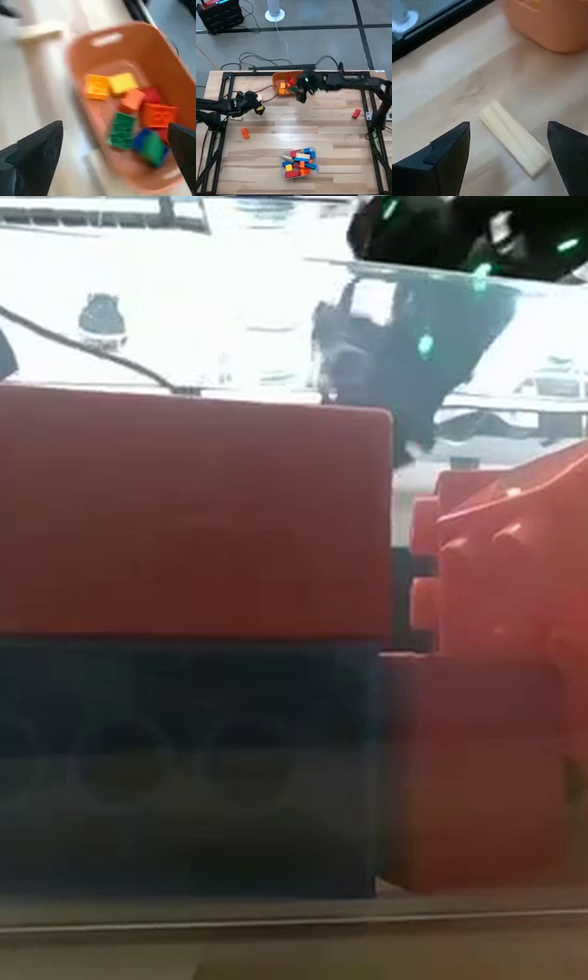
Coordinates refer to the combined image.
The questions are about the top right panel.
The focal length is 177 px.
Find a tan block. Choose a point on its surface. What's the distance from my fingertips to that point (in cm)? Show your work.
Where the fingertips would meet: at (508, 130), depth ≈ 11.0 cm
Tan block: at (515, 138), depth ≈ 16.2 cm
Ahead = object depth - fingertip depth = 16.2 - 11.0 = 5.2 cm
Right of the fingertips ≈ 1.1 cm
Down from the fingertips ≈ 1.7 cm
Straight-line distance = √(ahead² + right² + down²) = √(5.2² + 1.1² + 1.7²) = 5.6 cm
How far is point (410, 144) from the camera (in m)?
0.19
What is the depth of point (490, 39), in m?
0.24
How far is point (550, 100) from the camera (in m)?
0.18
